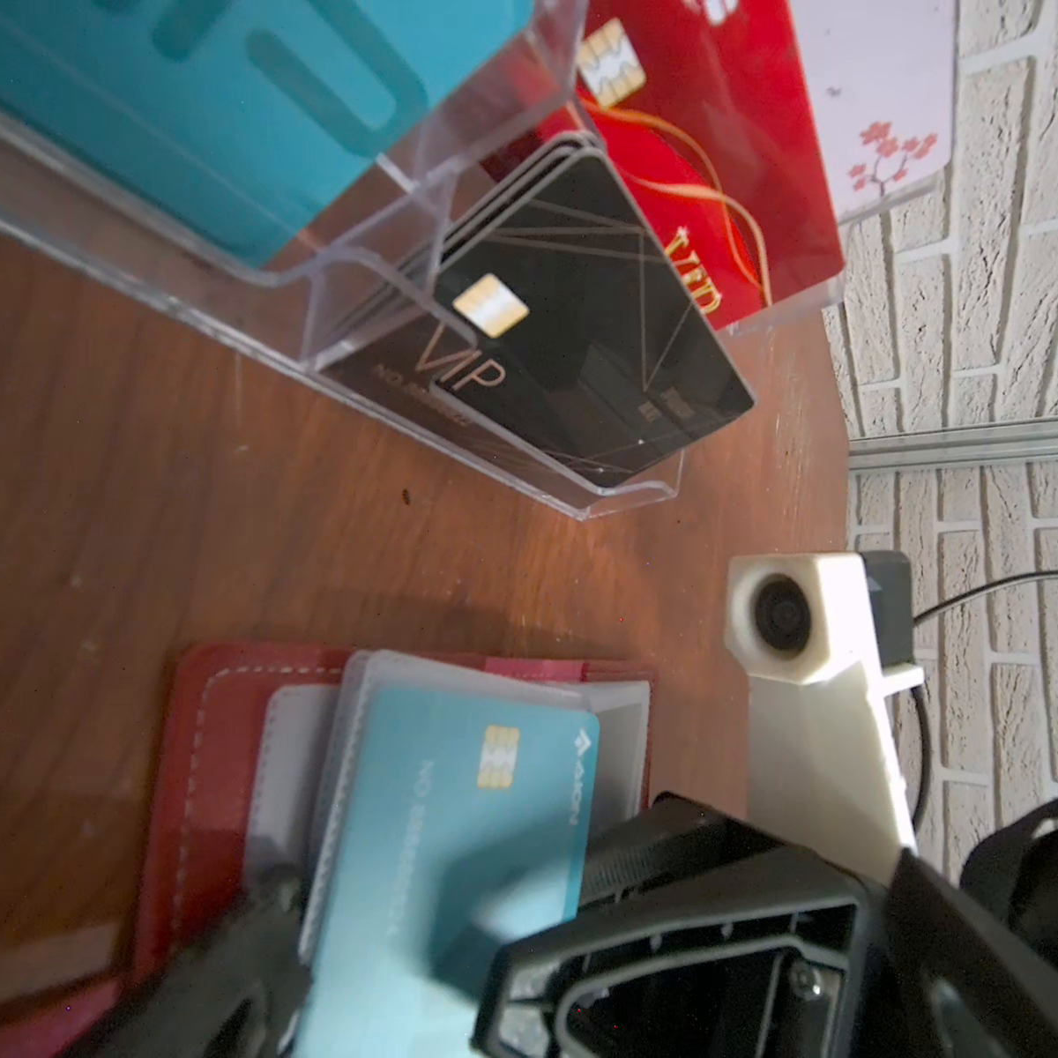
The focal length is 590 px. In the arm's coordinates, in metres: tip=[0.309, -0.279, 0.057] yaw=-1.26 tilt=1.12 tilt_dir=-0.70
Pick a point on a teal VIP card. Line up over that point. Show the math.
Teal VIP card: pixel (463, 835)
Where the gripper would land: (452, 852)
Offset right in the image ≈ 0.003 m
Offset up in the image ≈ 0.002 m
Image right, in the arm's axes = (cos(yaw), sin(yaw)) = (cos(-1.26), sin(-1.26)) = (0.306, -0.952)
Image up, in the arm's axes = (-sin(yaw), cos(yaw)) = (0.952, 0.306)
Move = offset right × image right + offset up × image up = 0.003 × (0.306, -0.952) + 0.002 × (0.952, 0.306) = (0.003, -0.002) m
Goal = tip + move = (0.309, -0.279) + (0.003, -0.002) = (0.312, -0.281) m
Length of the move = √(0.003² + (-0.002)²) = 0.004 m
Already lined up (within 0.02 m)? 0.004 < 0.02, so yes
